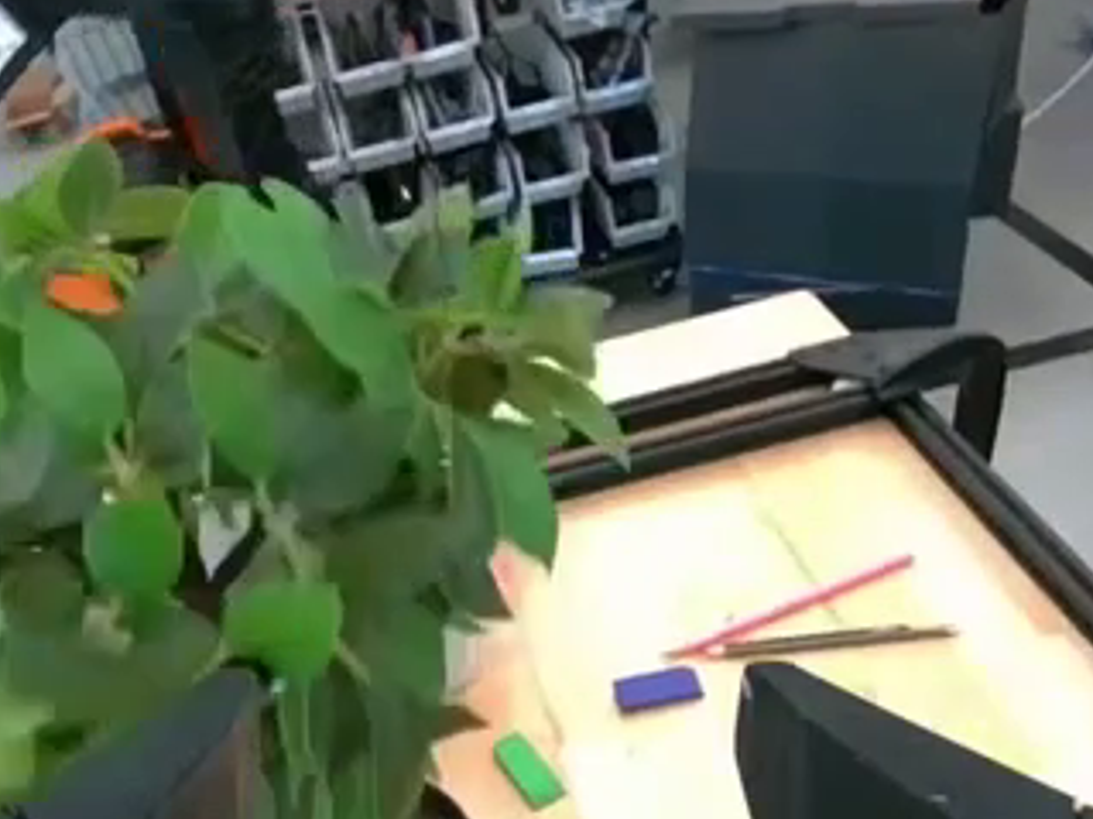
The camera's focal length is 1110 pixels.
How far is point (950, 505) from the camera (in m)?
0.71
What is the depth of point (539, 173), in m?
2.34
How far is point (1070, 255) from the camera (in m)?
2.35
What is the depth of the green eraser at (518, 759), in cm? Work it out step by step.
Physical span ≈ 5.1 cm
Opposite edges: (500, 736), (553, 803)
Span in the image = √((553 - 500)² + (803 - 736)²) = 85 px
Depth = focal length × physical span / span in the image = 1110 × 5.1 / 85 = 66.6 cm
